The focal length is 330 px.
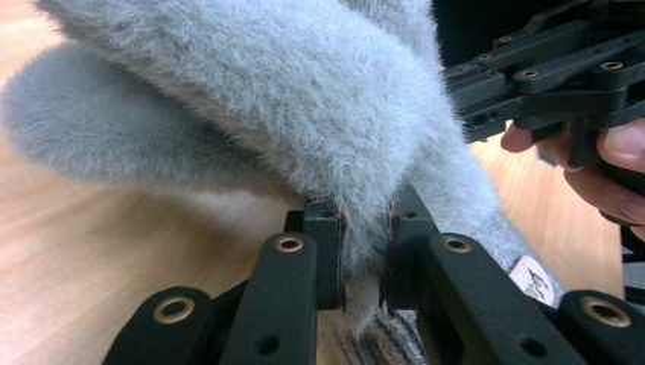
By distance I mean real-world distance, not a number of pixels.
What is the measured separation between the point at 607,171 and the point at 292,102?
194mm

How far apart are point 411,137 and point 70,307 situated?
0.502 ft

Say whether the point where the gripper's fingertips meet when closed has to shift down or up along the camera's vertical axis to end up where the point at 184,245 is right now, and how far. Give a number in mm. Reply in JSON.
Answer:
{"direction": "down", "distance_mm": 25}

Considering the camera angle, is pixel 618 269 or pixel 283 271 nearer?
pixel 283 271

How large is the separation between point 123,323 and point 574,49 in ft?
0.762

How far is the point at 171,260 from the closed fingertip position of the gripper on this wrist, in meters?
0.103

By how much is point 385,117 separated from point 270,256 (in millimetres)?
49

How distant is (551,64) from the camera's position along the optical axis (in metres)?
0.127

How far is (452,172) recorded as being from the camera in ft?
0.356

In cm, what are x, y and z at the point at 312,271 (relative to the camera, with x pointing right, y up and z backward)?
(-0.2, -1.7, -6.4)

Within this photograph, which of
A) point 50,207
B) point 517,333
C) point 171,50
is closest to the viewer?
point 517,333

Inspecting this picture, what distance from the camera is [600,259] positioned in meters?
0.288

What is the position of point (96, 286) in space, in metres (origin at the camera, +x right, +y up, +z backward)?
(-0.100, -0.046, -0.145)

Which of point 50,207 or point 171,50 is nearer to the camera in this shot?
point 171,50

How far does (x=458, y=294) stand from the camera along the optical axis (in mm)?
56

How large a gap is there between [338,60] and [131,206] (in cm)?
14.0

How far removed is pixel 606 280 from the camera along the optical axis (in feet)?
0.899

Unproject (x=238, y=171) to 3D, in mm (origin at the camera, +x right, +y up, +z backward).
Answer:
(-26, 4, -101)

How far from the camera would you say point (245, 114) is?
0.272ft

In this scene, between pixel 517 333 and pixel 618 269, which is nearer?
pixel 517 333

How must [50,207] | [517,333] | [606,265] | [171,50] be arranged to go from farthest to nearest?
[606,265]
[50,207]
[171,50]
[517,333]

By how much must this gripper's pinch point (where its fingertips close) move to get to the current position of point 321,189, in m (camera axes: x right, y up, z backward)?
(-0.010, 0.006, 0.024)

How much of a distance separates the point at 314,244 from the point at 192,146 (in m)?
0.050

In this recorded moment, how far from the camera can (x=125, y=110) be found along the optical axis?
0.093 meters

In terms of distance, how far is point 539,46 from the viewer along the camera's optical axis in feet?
0.478

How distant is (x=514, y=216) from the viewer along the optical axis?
0.280 m

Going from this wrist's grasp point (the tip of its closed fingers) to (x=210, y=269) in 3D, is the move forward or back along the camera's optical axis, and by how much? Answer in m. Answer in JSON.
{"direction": "forward", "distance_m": 0.053}
